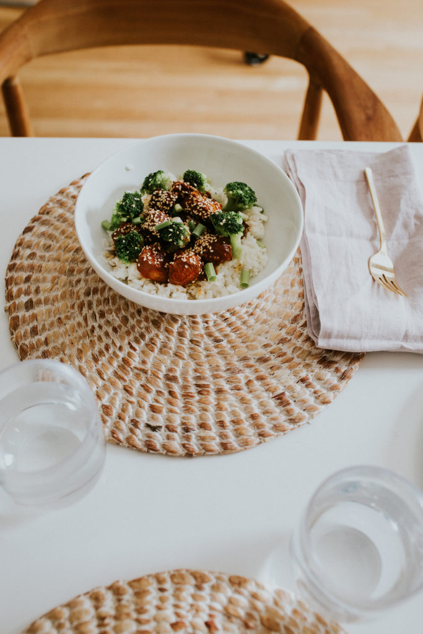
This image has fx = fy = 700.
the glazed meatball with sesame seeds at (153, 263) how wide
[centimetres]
roughly 2.8 centimetres

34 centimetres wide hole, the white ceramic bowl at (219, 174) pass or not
Yes

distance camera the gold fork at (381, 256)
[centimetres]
It's roughly 68.2 centimetres from the lens.

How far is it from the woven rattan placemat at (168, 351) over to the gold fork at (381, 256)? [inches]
That's roughly 9.1 inches.

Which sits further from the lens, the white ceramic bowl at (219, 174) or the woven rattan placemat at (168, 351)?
That's the white ceramic bowl.

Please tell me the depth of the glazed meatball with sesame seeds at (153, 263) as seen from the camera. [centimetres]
Its depth is about 63.3 centimetres.

